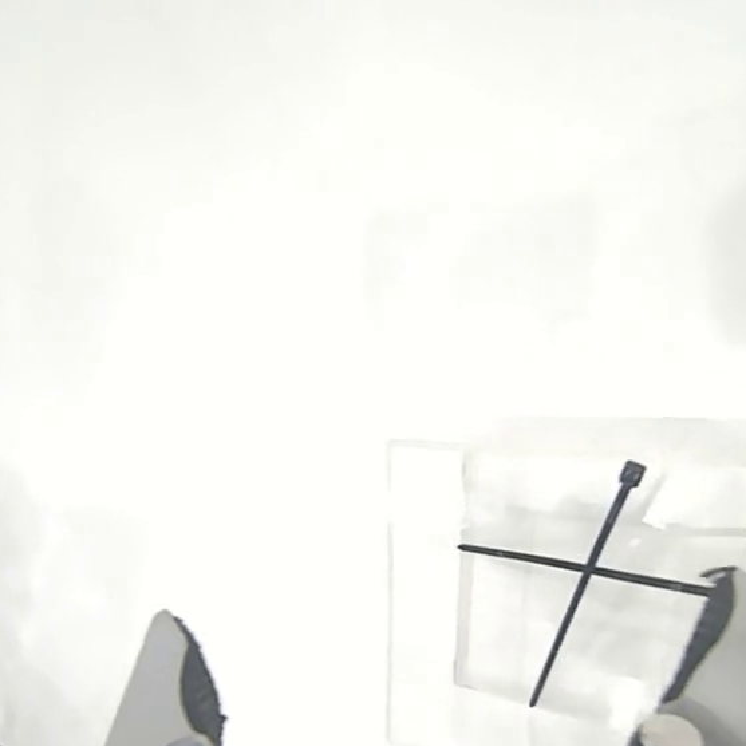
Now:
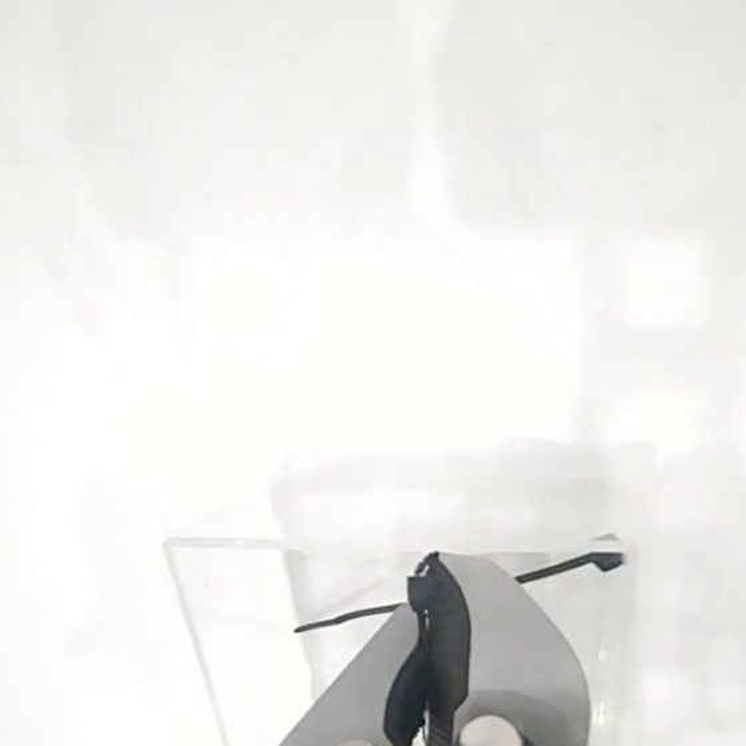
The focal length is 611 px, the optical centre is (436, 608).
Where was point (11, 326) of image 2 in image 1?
[292, 311]
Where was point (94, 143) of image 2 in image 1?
[375, 176]
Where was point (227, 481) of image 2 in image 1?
[426, 424]
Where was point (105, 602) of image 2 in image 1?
[312, 532]
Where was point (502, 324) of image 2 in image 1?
[669, 279]
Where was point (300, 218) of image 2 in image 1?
[514, 211]
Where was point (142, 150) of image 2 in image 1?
[407, 176]
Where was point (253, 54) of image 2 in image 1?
[496, 100]
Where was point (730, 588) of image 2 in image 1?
out of view
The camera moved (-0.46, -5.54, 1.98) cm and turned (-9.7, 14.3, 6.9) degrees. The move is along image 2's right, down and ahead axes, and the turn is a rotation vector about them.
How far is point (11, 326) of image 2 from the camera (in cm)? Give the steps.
In image 1: (292, 311)
Lens distortion: too large to triangulate
Depth ≈ 15.1 cm
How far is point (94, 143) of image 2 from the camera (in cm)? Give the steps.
In image 1: (375, 176)
Lens distortion: too large to triangulate
Depth ≈ 12.8 cm
